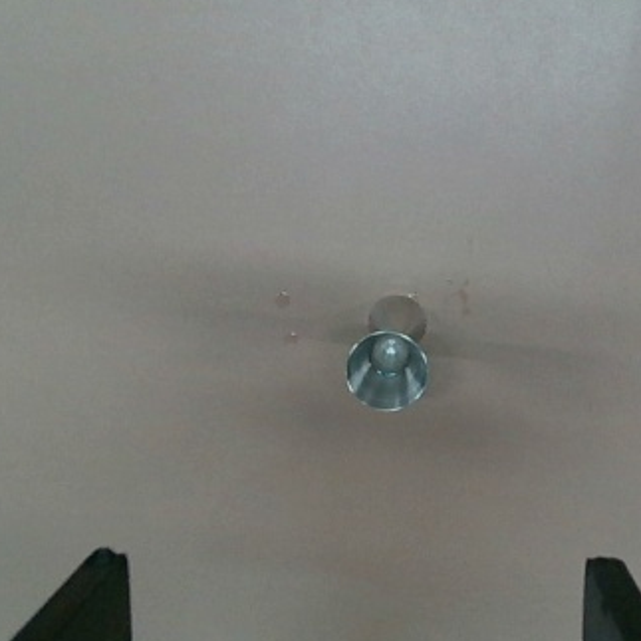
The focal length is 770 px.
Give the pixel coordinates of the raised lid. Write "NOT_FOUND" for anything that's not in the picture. NOT_FOUND
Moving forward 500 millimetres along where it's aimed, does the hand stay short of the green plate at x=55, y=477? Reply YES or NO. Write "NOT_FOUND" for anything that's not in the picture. NOT_FOUND
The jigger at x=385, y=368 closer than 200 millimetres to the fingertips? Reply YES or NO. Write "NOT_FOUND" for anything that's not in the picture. NO
